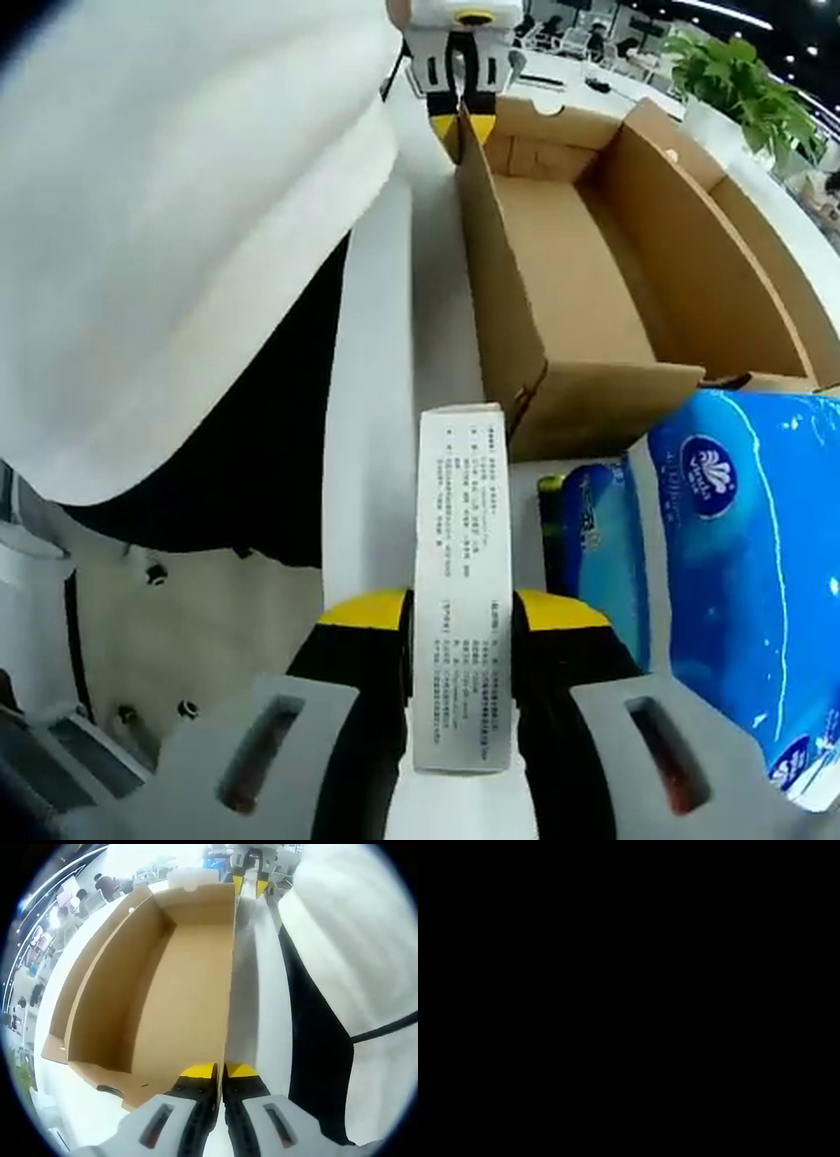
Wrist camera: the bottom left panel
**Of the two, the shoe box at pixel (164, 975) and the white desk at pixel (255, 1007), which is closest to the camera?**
It's the white desk.

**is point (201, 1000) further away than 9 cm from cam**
Yes.

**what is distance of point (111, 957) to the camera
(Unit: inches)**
Close to 5.5 in.

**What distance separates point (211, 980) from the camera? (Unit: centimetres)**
Roughly 19.9 cm.

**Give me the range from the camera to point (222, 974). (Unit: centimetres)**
20.1 cm, roughly.

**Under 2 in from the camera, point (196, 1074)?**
No.

